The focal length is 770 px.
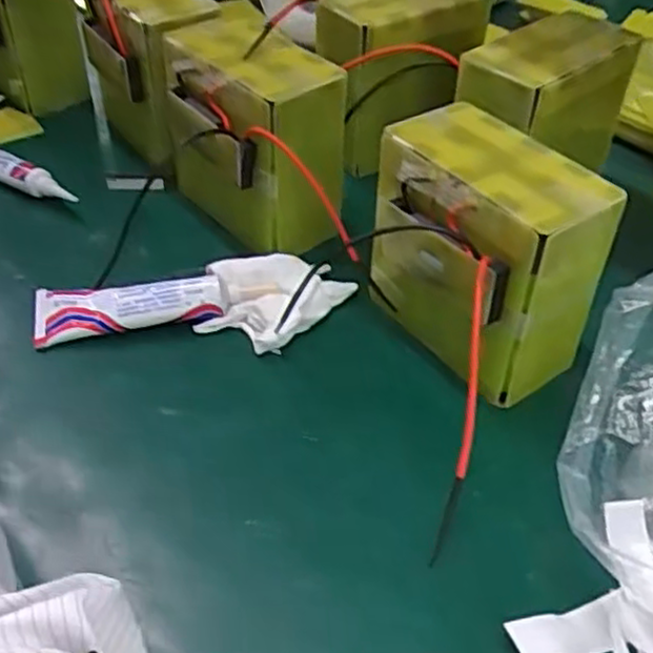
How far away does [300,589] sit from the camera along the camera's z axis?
423 mm

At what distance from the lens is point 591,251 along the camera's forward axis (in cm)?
47.8

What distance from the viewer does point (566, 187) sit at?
0.46m

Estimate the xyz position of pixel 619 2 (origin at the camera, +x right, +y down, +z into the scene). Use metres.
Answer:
(0.379, -0.419, 1.005)

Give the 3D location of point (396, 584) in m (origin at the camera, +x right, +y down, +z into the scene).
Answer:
(0.038, 0.139, 0.422)

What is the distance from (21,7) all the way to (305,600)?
0.58m

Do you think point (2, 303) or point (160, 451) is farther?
point (2, 303)

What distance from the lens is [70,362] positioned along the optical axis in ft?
1.72

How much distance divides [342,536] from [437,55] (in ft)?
1.19

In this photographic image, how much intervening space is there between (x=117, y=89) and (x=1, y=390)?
0.30 meters

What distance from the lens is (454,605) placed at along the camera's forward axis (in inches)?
16.22

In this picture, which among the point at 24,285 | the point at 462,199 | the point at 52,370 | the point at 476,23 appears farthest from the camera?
the point at 476,23

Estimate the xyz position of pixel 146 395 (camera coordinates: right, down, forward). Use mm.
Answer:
(-118, 46, 507)

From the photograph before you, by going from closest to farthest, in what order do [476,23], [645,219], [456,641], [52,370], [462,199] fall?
[456,641] → [462,199] → [52,370] → [476,23] → [645,219]

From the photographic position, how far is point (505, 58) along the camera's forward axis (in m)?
0.57

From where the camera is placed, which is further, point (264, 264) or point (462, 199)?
point (264, 264)

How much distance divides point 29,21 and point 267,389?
43.7cm

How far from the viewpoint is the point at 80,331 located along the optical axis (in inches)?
20.94

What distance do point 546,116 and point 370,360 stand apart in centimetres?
22.0

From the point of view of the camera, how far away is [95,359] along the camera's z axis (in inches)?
20.72

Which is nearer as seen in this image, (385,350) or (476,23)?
(385,350)

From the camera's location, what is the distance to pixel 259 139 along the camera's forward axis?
524 millimetres

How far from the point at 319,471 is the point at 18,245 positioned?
12.05 inches
